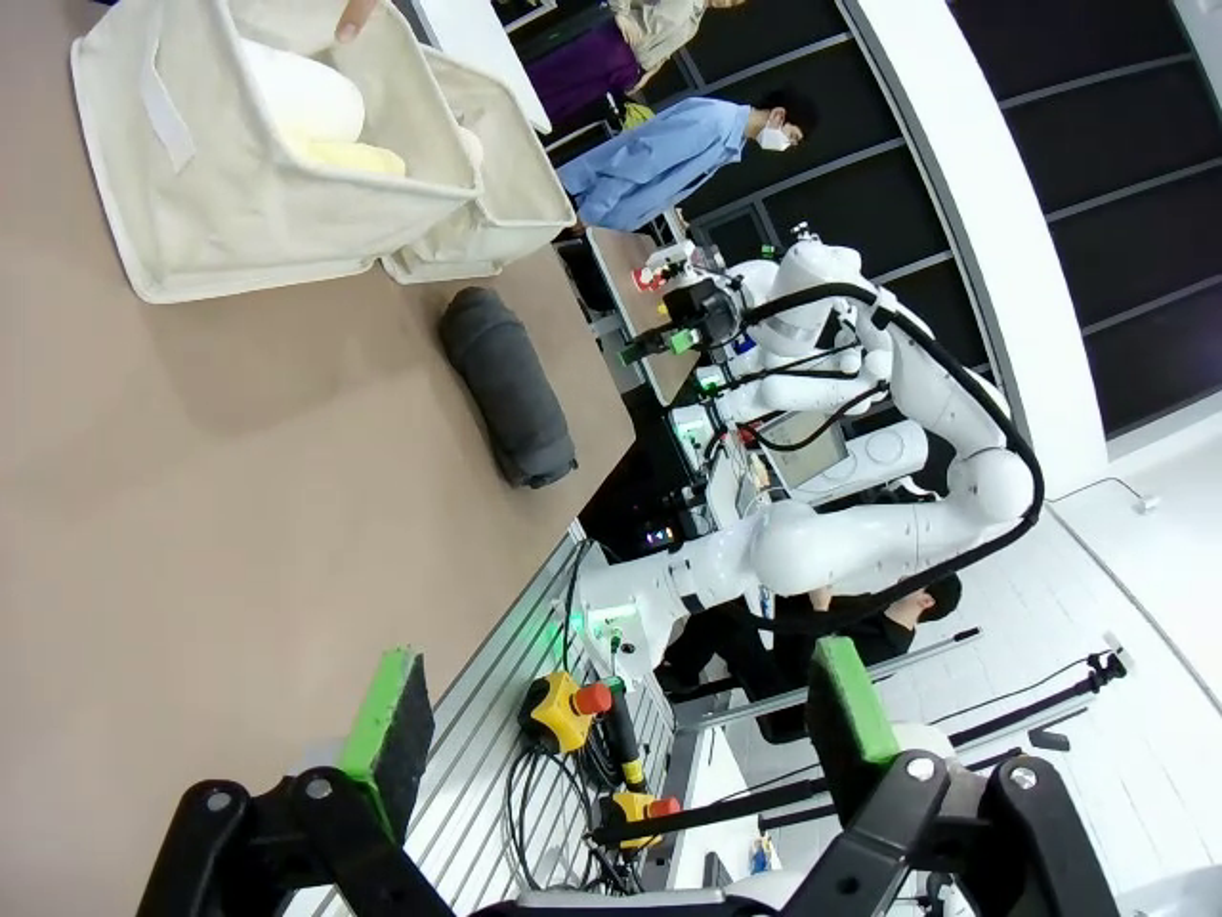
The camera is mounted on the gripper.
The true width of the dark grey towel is 7 cm.
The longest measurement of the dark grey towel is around 21 cm.
